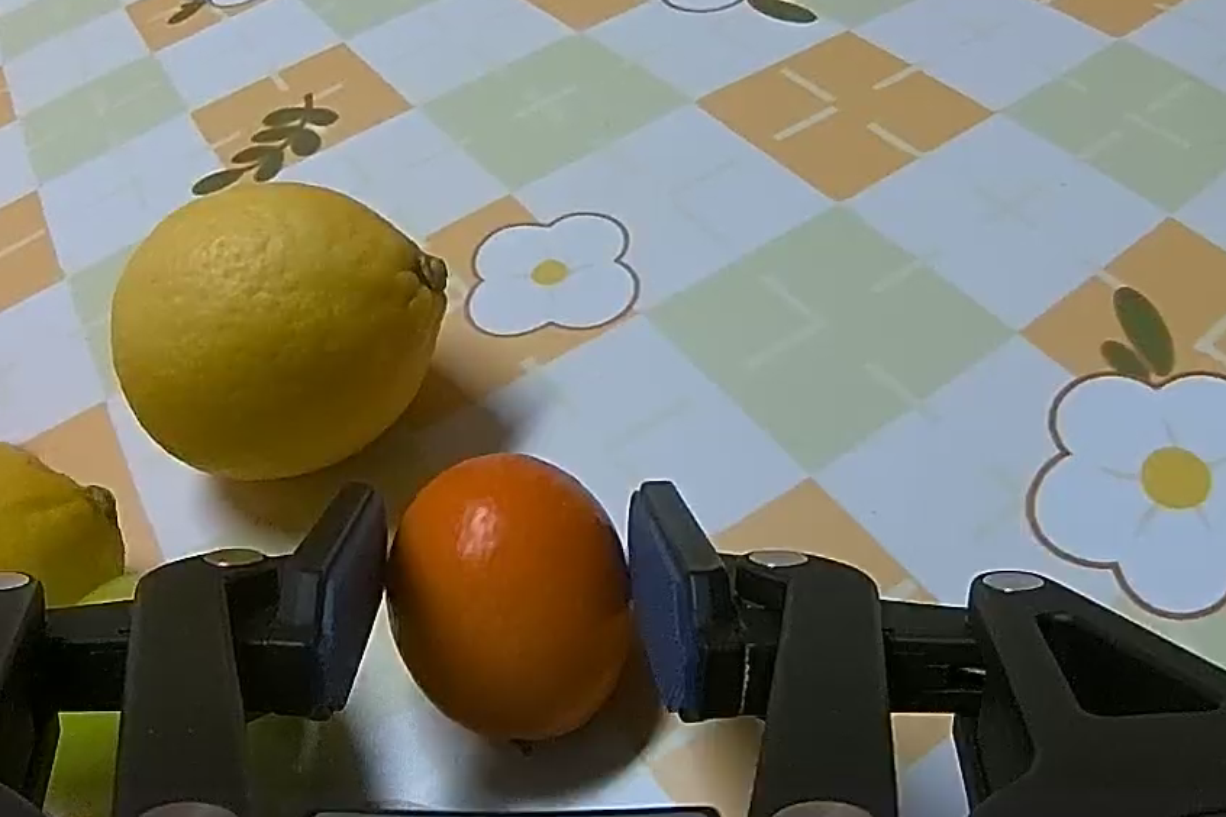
If a laser pointer's dot moved from the orange at (503, 565) to the yellow-green fruit at (278, 317) on a screen displaying this picture, would it travel right or left? left
To carry something from the orange at (503, 565) over to the yellow-green fruit at (278, 317), which direction in the camera image does the arm travel, right or left? left
